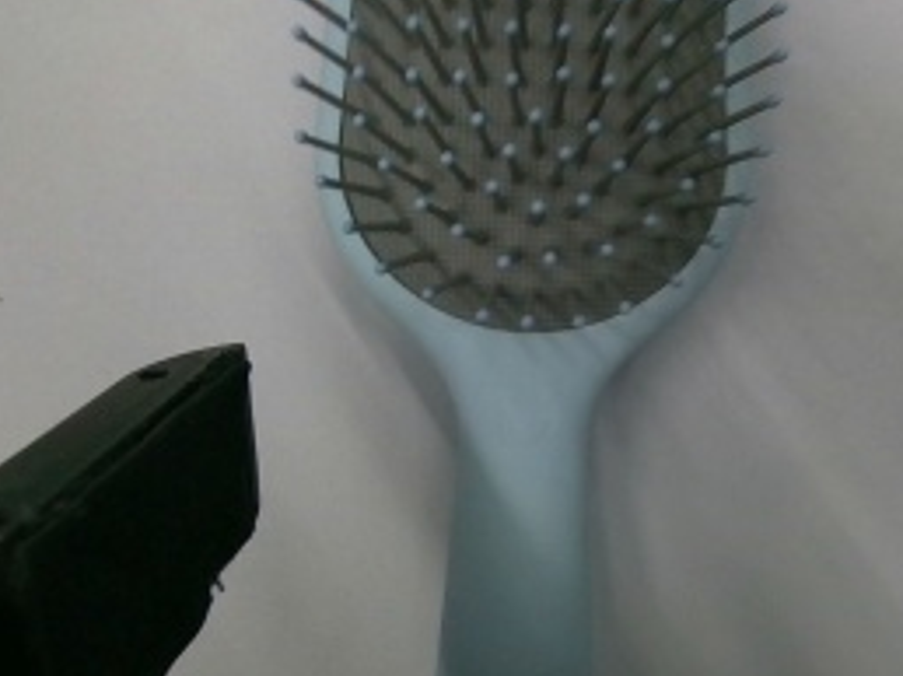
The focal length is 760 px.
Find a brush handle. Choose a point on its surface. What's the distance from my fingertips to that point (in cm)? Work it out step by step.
Where the fingertips would meet: pixel (609, 356), depth ≈ 11.2 cm
Brush handle: pixel (516, 618), depth ≈ 9.4 cm
Ahead = object depth − fingertip depth = 9.4 − 11.2 = -1.8 cm
Right of the fingertips ≈ -1.3 cm
Down from the fingertips ≈ 3.2 cm
Straight-line distance = √(ahead² + right² + down²) = √((-1.8)² + (-1.3)² + 3.2²) = 3.9 cm
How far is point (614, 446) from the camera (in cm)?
13.3
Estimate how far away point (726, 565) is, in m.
0.13
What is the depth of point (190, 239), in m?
0.14
